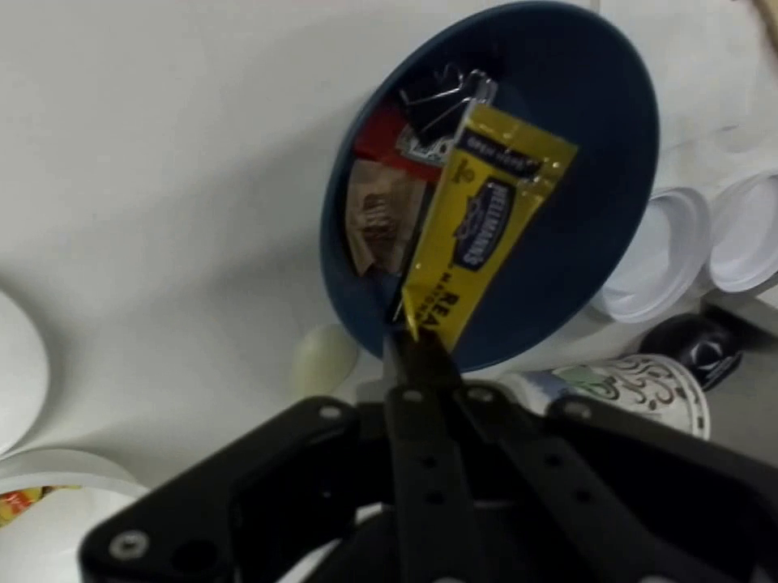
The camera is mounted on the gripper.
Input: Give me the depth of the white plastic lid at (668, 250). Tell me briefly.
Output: Its depth is about 40.7 cm.
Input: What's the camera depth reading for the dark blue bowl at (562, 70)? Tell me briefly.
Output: Somewhere near 28.2 cm.
